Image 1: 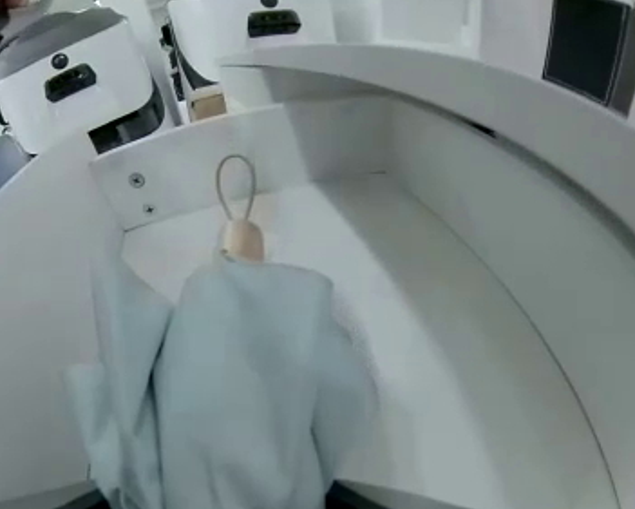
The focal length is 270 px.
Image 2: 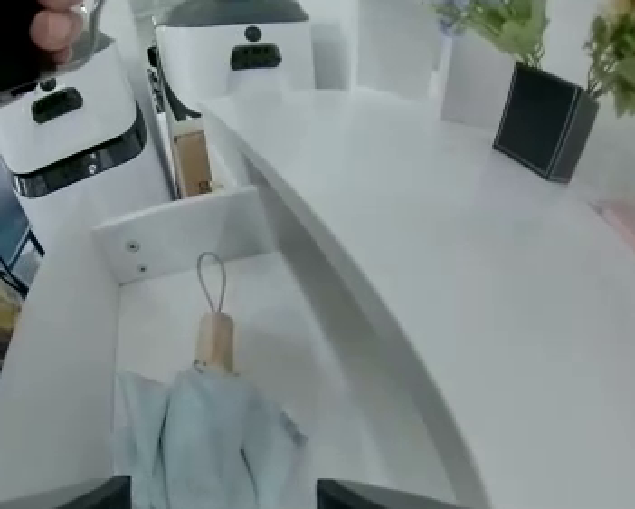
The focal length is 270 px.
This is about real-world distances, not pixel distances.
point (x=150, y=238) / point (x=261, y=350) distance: 16.8 centimeters.
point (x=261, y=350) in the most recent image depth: 23.2 centimeters.
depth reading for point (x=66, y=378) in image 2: 12.0 centimeters.
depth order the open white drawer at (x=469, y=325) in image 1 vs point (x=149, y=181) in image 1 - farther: Point (x=149, y=181) in image 1.
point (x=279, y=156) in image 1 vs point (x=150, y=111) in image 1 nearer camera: Point (x=279, y=156) in image 1.
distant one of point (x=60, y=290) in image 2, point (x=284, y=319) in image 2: Point (x=284, y=319) in image 2.
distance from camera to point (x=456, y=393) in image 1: 14.2 centimeters.
